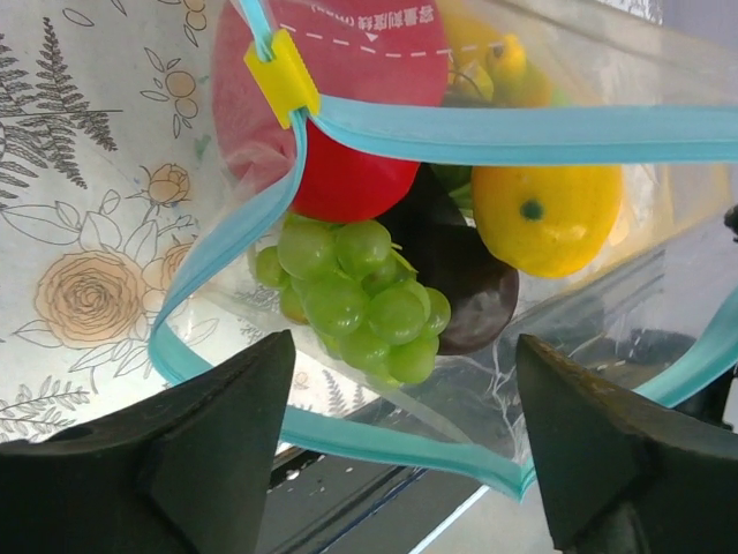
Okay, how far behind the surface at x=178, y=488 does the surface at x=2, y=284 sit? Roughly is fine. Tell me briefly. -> 11 centimeters.
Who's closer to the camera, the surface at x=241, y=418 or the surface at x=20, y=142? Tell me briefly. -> The surface at x=241, y=418, it seems.
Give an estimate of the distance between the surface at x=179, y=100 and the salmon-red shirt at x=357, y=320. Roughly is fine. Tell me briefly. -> This image doesn't seem to have a salmon-red shirt in it.
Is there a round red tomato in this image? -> Yes
